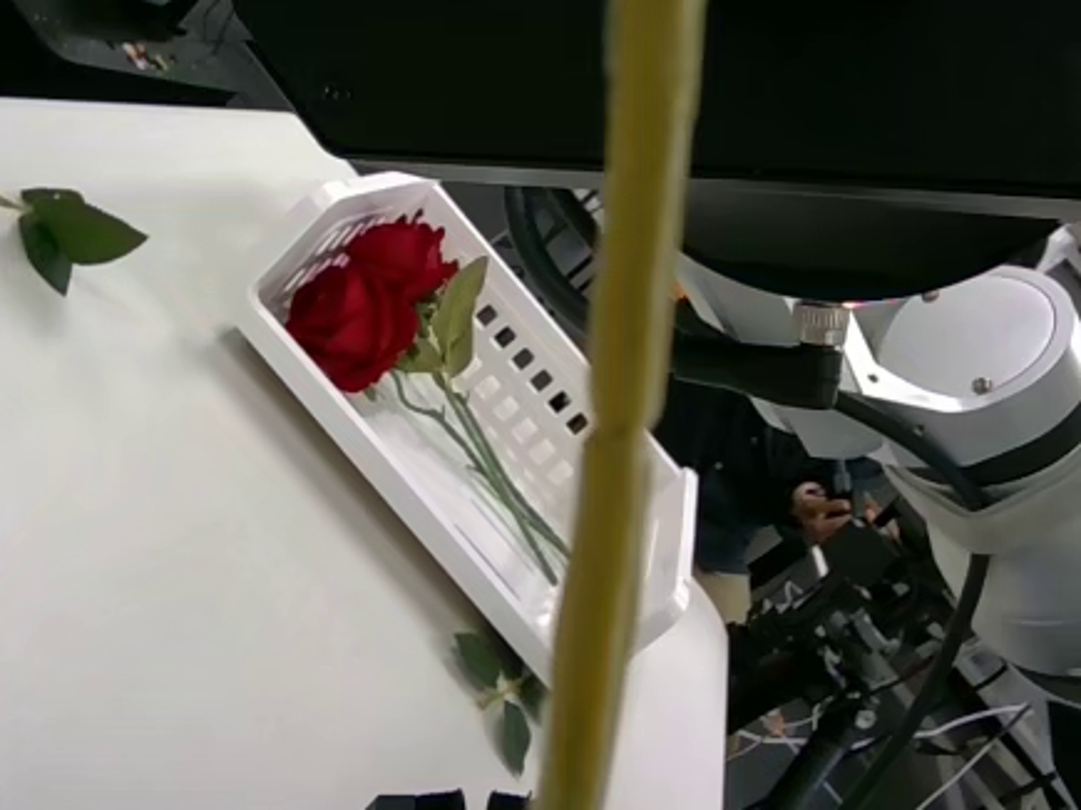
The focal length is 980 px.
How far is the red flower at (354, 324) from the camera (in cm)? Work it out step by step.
Physical size ~ 8.5 cm
Opposite edges: (311, 281), (393, 363)
Size in pixels = sqrt((393 - 311)**2 + (363 - 281)**2) = 116 px
Depth = focal length * physical size / size in pixels = 980 * 8.5 / 116 = 71.8 cm
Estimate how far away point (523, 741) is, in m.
0.610
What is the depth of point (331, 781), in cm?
47.0
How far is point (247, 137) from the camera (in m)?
0.903
